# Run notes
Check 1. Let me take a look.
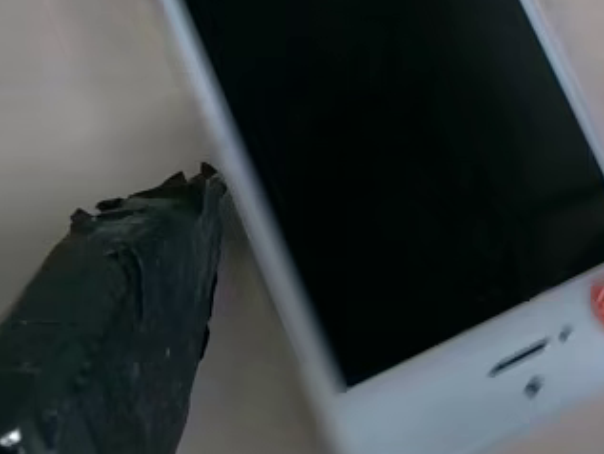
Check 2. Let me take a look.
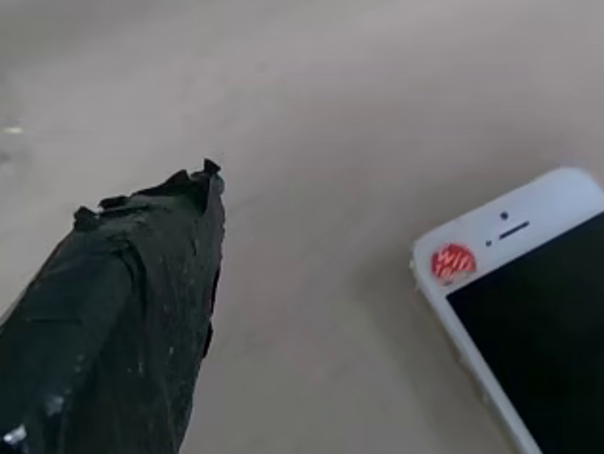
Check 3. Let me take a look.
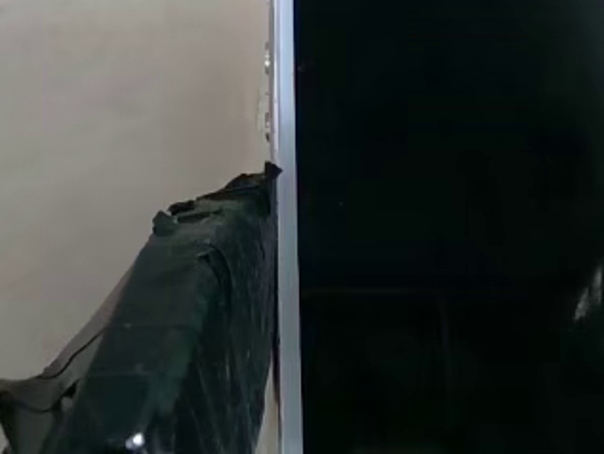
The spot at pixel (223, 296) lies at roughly 2.9 inches from the camera.
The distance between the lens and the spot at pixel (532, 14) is 4.2 inches.
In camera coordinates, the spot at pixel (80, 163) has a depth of 4.5 inches.
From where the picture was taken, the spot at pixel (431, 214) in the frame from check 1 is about 4.1 inches away.
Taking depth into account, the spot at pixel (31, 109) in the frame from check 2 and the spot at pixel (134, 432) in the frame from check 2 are 6.0 inches apart.
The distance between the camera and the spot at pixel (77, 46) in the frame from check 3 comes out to 4.6 inches.
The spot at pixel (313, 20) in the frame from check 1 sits 4.3 inches from the camera.
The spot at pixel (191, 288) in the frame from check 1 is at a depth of 3.5 inches.
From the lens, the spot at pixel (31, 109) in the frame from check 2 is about 8.2 inches away.
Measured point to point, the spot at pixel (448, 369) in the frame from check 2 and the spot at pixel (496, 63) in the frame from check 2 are 3.6 inches apart.
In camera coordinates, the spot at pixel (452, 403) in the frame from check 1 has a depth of 4.0 inches.
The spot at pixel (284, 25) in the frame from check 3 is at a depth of 4.2 inches.
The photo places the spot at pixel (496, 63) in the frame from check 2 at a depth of 8.5 inches.
